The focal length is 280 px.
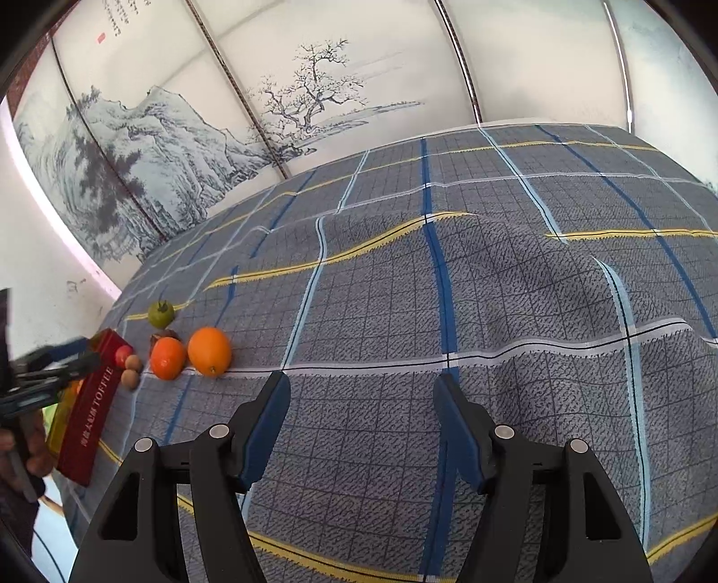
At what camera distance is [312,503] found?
0.355ft

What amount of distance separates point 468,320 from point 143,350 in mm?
378

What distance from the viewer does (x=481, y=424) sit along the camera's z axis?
76 millimetres

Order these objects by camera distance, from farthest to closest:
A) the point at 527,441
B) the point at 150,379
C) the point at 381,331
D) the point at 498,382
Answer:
the point at 150,379 > the point at 381,331 > the point at 498,382 > the point at 527,441

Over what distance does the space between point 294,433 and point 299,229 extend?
218 millimetres

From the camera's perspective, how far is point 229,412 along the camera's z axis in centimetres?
16.5

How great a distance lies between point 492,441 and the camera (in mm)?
68

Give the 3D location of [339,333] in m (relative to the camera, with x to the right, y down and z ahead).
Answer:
(-0.014, 0.019, 0.179)

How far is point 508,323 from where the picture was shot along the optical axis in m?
0.133

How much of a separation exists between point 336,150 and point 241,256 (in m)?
0.417

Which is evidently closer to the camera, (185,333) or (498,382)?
(498,382)

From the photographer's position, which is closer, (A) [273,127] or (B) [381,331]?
(B) [381,331]

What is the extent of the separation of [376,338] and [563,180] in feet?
0.815

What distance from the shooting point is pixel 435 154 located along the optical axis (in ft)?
1.108

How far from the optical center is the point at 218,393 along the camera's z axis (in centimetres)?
18.0

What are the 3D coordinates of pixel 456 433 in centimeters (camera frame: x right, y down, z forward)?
(3.2, 4.3, 8.1)

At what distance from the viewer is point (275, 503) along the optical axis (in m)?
0.112

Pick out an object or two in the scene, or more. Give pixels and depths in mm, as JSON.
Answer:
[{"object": "wall panel", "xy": [314, 90], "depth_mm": 476}]
